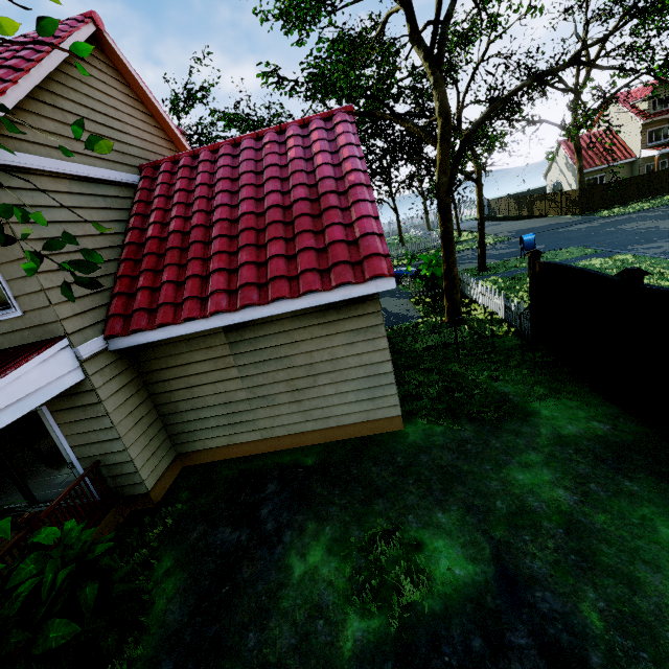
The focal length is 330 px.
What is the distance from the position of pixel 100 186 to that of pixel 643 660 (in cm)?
1024

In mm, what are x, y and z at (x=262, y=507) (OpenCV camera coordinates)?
(-1249, 3018, 5836)

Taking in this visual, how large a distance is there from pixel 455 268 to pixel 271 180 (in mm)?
6434

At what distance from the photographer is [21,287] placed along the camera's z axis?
5.12 metres

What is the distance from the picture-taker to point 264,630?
4.00m

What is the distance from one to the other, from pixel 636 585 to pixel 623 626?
49 centimetres

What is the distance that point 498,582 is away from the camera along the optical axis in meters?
3.85

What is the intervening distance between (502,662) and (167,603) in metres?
4.18

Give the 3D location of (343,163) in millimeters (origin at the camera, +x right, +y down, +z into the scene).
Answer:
(179, -3445, 6742)

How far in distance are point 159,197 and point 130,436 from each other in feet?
16.7

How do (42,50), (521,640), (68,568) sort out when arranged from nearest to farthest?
(521,640) < (68,568) < (42,50)

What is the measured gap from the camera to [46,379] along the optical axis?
16.1 ft

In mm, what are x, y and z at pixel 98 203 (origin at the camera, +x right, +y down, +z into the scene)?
(-4660, -2594, 6613)

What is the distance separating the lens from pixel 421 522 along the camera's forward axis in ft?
15.9

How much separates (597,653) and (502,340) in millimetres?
7510

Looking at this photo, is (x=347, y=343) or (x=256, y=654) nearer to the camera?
(x=256, y=654)

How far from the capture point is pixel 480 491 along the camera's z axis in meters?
5.09

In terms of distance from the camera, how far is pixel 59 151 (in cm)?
592

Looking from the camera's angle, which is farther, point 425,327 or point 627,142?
point 627,142

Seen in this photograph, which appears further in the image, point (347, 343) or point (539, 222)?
point (539, 222)

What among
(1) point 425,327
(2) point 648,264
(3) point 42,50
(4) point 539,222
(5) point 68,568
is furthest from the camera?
(4) point 539,222

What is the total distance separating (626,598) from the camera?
340 cm

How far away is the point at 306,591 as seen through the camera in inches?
170
